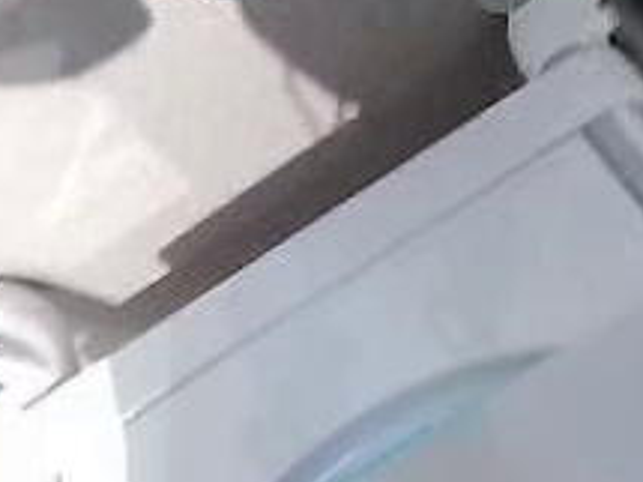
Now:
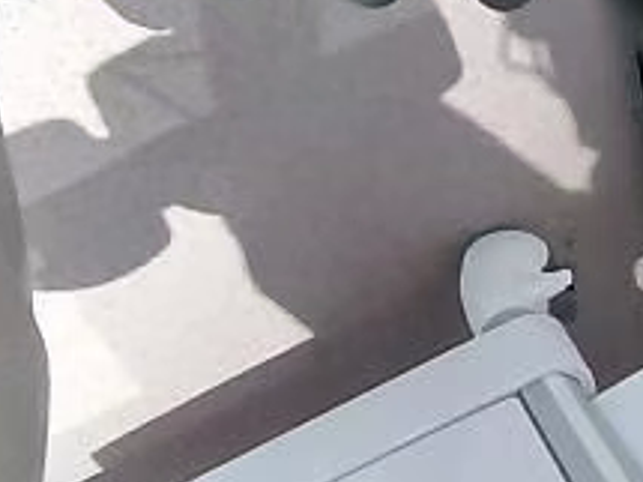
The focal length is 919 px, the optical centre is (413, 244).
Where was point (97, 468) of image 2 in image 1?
[165, 267]
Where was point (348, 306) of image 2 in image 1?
[390, 75]
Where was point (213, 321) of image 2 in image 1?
[252, 107]
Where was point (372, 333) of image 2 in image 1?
[418, 100]
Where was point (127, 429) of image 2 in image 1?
[188, 226]
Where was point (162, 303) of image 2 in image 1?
[195, 91]
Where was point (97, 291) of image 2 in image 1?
[125, 85]
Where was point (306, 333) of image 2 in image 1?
[351, 110]
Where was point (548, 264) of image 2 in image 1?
[601, 0]
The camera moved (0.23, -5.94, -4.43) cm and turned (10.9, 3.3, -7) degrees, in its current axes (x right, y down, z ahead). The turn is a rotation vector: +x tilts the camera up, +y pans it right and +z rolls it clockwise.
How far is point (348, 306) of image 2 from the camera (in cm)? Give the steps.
Same point in image 1: (390, 75)
Lens distortion: small
Without the rotation = (390, 75) rotated by (-10.9, -3.3, 7) degrees = (348, 246)
Shift in y = 246 - 306 = -60 px
Pixels from centre = 246 - 244 = 2 px
Depth = (focal length · move down - pixels from centre · move ahead) / shift = (919 · (-5.94) - 2 · (-4.43)) / (-60) = (-5458.86 - (-8.86)) / (-60) = -5450 / (-60) = 90.8 cm
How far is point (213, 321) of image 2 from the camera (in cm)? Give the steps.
Same point in image 1: (252, 107)
Lens distortion: small
Without the rotation = (252, 107) rotated by (-10.9, -3.3, 7) degrees = (206, 260)
Shift in y = 260 - 321 = -61 px
Pixels from centre = 260 - 244 = 16 px
Depth = (focal length · move down - pixels from centre · move ahead) / shift = (919 · (-5.94) - 16 · (-4.43)) / (-61) = (-5458.86 - (-70.88)) / (-61) = -5387.98 / (-61) = 88.3 cm
